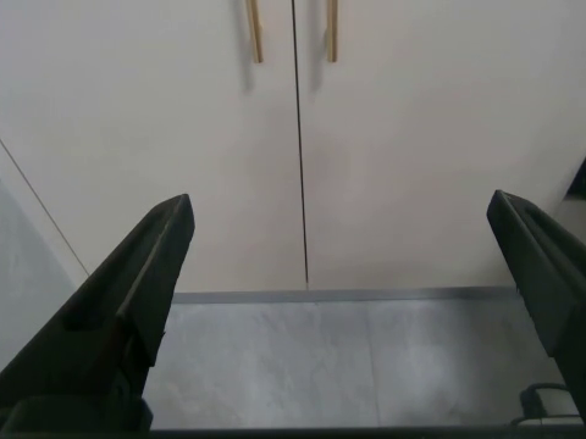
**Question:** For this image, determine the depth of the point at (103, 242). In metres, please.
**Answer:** 0.667 m

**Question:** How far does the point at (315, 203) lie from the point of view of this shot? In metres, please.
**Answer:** 0.614 m

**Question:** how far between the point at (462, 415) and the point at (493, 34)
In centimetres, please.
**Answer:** 61.2 cm

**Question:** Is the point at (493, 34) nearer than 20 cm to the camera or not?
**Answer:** no

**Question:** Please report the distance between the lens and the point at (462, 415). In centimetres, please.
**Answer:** 68.2 cm

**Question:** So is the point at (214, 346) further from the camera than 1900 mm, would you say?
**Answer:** no

